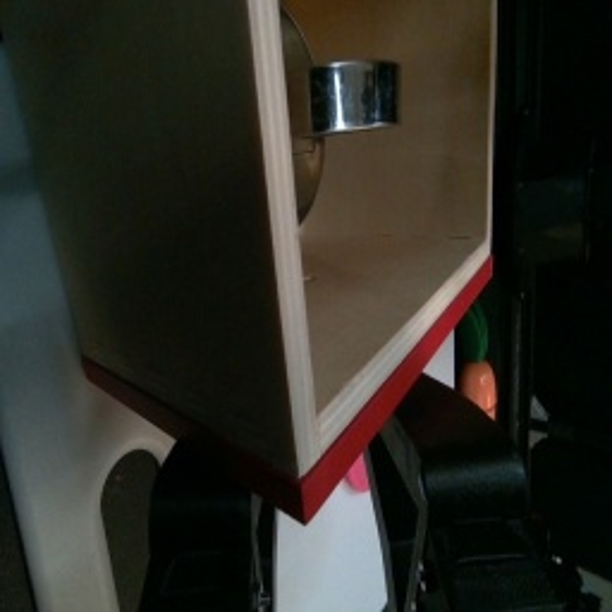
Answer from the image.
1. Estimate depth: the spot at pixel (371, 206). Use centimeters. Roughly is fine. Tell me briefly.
Roughly 13 cm.
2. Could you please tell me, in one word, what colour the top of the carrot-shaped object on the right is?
Green
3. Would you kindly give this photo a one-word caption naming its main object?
Box
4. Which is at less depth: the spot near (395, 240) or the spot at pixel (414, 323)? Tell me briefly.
The spot at pixel (414, 323).
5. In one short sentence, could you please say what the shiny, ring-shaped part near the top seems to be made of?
It seems to be made of metal.
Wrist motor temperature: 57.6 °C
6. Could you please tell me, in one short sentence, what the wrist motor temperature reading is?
The wrist motor temperature is 57.6 °C.
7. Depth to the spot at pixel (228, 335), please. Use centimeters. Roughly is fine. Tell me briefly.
6 cm, roughly.
